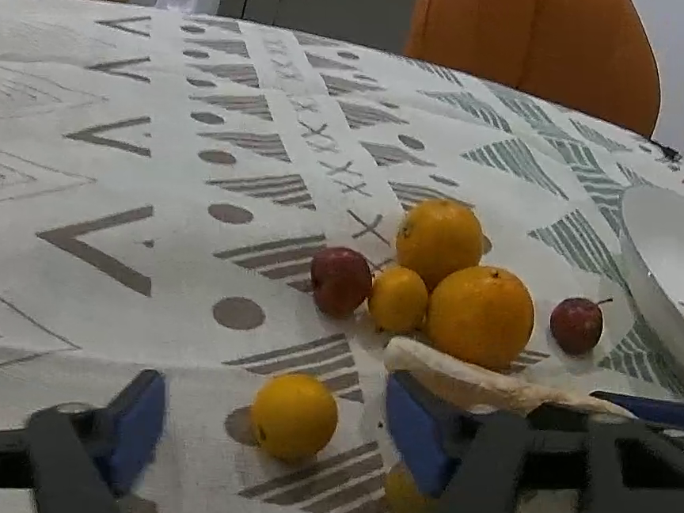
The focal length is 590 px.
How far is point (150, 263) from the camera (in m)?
0.211
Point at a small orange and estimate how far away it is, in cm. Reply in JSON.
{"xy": [295, 415], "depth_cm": 15.6}
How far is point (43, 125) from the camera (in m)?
0.270
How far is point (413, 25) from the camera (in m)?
0.644
